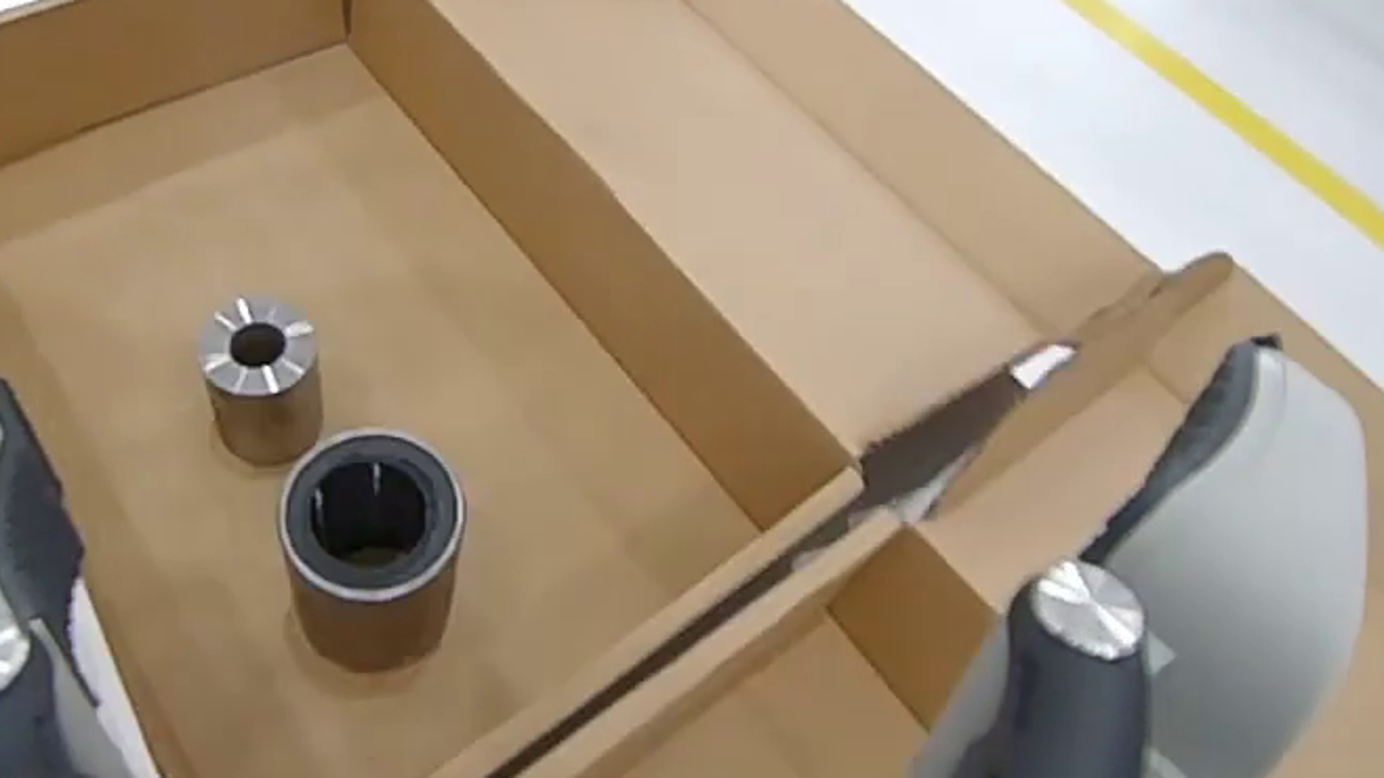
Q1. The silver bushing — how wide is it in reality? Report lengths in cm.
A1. Approx. 3.4 centimetres.

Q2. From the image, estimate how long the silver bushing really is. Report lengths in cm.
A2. Approx. 5.8 centimetres.

